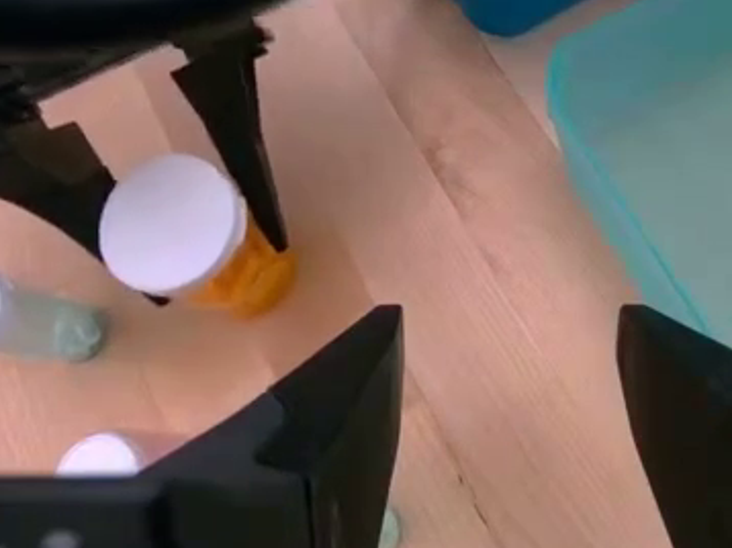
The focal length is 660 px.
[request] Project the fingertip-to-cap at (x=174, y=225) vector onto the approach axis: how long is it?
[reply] Roughly 3.5 inches ahead of the tips.
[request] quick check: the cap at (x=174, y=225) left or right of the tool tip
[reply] From what I can see, left.
